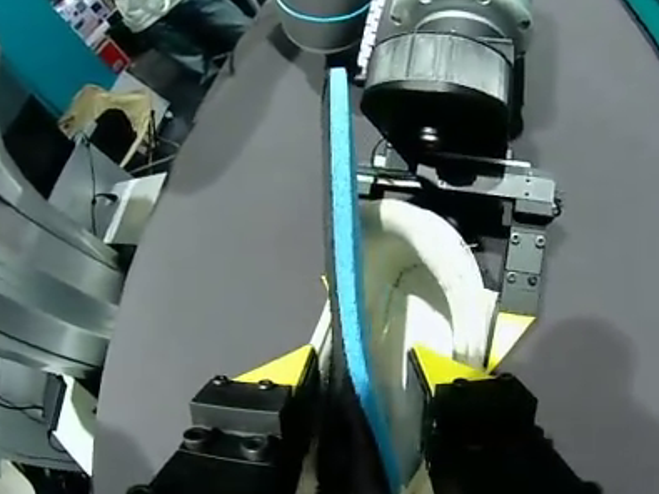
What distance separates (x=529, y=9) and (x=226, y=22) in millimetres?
1427

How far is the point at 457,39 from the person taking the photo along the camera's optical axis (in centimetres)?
11.2

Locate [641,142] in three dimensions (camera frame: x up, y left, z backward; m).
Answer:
(0.080, -0.251, -0.193)

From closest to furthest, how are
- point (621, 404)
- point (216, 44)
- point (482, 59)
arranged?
point (482, 59) → point (621, 404) → point (216, 44)

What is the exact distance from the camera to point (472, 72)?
0.111m

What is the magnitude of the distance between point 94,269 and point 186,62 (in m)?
1.058

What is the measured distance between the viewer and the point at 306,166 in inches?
13.09

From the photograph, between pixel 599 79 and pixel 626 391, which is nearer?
pixel 626 391

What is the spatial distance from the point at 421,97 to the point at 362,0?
19.5cm

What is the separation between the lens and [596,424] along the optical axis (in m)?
0.148

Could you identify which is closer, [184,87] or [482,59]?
[482,59]

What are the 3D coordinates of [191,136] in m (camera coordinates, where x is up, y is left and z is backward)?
(0.153, 0.200, -0.458)

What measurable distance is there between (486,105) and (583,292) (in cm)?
15.1

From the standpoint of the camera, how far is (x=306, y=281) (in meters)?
0.279

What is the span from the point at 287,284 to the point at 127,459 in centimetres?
27.4

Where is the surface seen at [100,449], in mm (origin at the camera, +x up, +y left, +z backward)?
(-246, 278, -306)

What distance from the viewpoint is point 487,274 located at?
0.220 metres

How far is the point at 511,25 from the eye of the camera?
0.157m

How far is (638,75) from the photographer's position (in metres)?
0.211

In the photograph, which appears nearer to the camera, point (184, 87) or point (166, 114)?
point (166, 114)

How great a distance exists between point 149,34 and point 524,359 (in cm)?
160.3

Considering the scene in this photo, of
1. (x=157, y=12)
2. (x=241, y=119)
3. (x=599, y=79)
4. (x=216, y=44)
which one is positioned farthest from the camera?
(x=216, y=44)

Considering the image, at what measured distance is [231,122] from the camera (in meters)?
0.427
